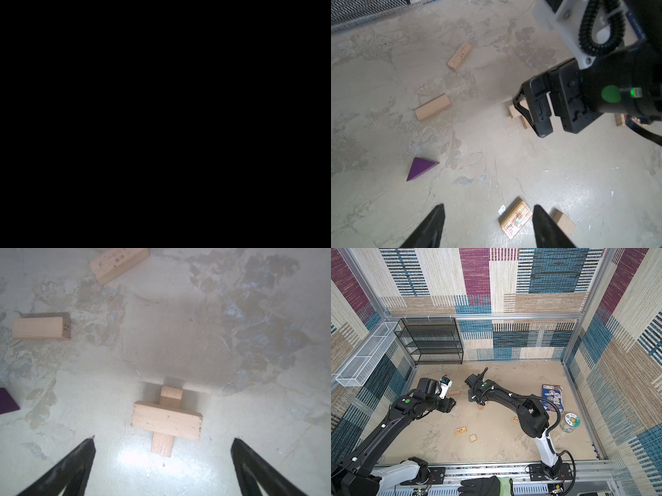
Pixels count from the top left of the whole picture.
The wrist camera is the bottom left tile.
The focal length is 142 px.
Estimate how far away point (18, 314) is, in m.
0.207
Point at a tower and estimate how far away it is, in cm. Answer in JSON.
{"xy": [167, 421], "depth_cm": 15.0}
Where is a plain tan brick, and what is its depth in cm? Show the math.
Pixel: (40, 328)
Edge pixels: (12, 328), (70, 328)
Size in the image = 70 - 12 = 58 px
True size ≈ 7.8 cm
Distance from the camera = focal length * true size / size in the image = 142 * 7.8 / 58 = 19.1 cm
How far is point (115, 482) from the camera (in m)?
0.184
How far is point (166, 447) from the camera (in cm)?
16.4
